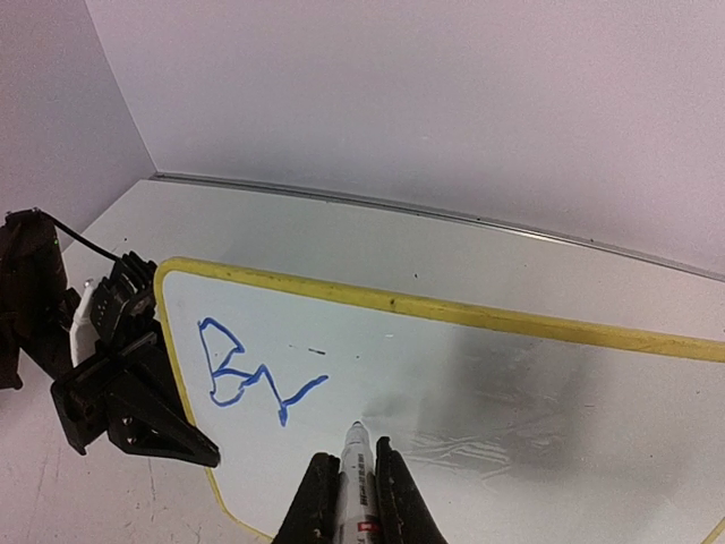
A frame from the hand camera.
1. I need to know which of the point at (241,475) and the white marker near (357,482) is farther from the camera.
The point at (241,475).
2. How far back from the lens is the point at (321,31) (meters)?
Roughly 0.405m.
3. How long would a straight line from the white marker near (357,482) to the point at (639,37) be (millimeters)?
Roughly 413mm.
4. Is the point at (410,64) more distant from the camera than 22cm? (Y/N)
Y.
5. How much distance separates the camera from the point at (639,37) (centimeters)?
Roughly 25.1cm.
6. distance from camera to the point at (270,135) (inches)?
Roughly 22.3in.
